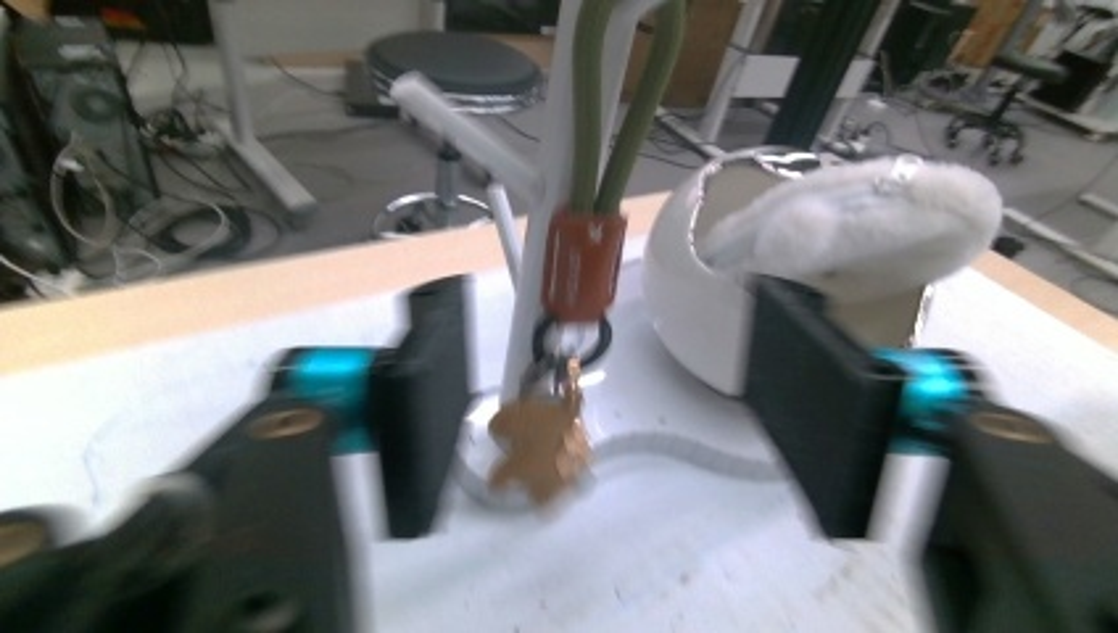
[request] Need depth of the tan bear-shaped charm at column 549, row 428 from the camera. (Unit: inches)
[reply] ~7.5 in
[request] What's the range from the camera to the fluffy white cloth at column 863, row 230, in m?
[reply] ~0.209 m
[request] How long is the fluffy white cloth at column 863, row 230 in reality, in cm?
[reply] ~11.5 cm
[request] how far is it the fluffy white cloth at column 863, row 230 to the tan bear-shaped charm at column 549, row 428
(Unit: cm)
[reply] ~13.5 cm
